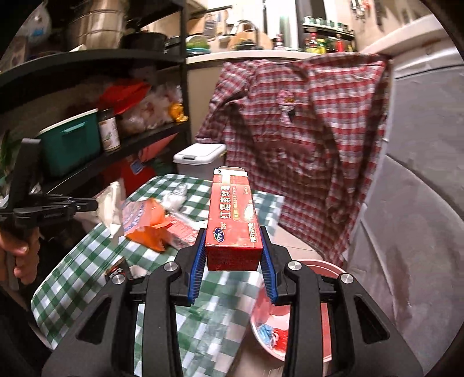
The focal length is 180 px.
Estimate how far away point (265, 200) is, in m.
0.528
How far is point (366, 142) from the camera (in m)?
0.377
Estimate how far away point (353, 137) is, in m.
0.383
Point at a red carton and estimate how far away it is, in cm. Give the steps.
Pixel: (232, 220)
Endpoints: (208, 218), (257, 219)
Size in pixels = sqrt((257 - 208)^2 + (219 - 218)^2) = 49 px
Real size: about 3.3 cm
Depth = focal length * real size / size in pixels = 180 * 3.3 / 49 = 12.1 cm
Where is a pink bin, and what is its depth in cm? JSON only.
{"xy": [279, 321], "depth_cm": 45.0}
